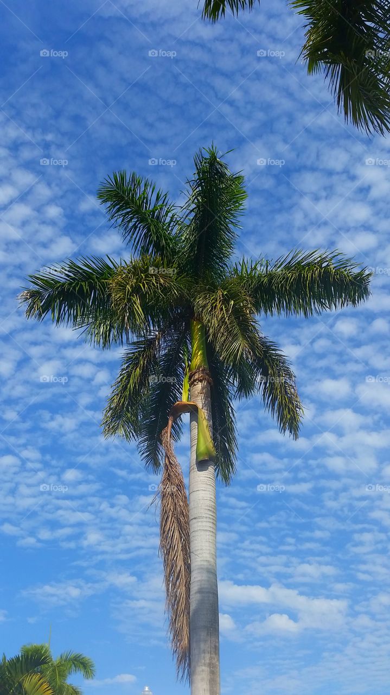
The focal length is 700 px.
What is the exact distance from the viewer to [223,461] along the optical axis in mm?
18328

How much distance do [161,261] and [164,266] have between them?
0.14 metres

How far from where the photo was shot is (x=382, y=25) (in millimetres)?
9156

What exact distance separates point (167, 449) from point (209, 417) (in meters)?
1.19

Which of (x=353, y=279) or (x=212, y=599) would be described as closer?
(x=212, y=599)

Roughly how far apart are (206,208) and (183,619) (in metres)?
9.49

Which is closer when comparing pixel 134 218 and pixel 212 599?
pixel 212 599

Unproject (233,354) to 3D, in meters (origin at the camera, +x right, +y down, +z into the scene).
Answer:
(0.85, 0.16, 15.47)

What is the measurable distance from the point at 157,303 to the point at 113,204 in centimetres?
305

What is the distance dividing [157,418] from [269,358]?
3.27 metres

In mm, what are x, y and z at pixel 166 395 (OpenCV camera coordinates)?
(-733, 1224, 17969)

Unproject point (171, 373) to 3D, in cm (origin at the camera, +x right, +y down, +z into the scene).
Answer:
(-59, 67, 1795)

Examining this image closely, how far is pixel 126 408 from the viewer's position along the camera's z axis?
55.6ft

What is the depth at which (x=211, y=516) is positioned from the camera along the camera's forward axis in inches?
586

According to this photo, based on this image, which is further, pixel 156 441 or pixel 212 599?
pixel 156 441

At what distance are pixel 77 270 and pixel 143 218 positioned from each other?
2.14m

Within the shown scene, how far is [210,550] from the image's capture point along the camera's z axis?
567 inches

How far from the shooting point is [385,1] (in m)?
9.05

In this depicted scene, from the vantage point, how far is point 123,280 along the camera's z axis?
15.9m

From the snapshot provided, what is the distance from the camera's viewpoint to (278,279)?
1705 centimetres

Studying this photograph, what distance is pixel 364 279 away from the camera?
1716 centimetres
